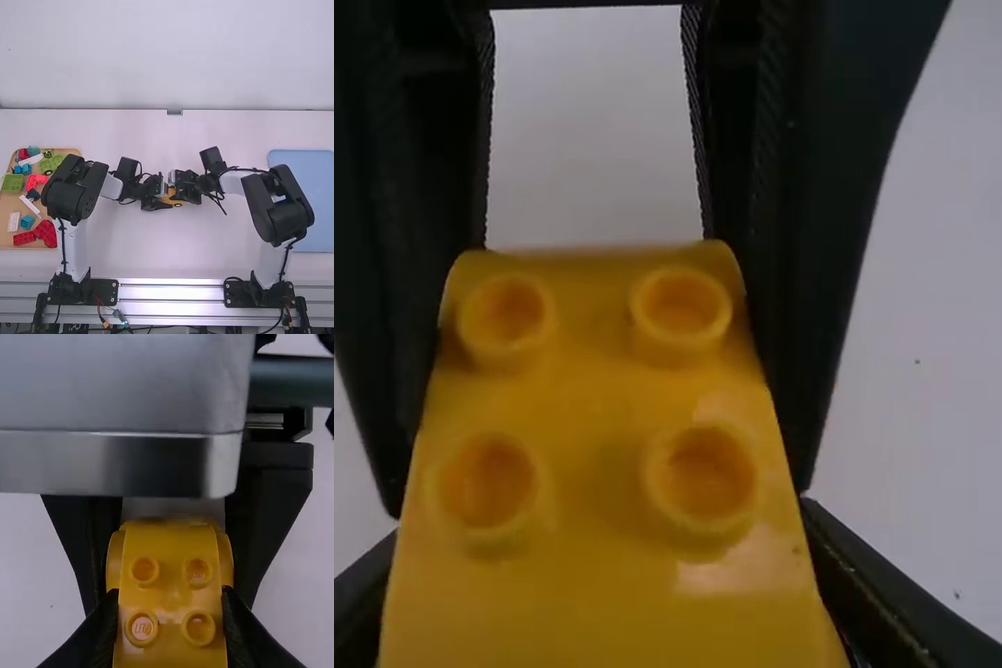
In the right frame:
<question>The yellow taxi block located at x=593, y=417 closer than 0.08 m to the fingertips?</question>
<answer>yes</answer>
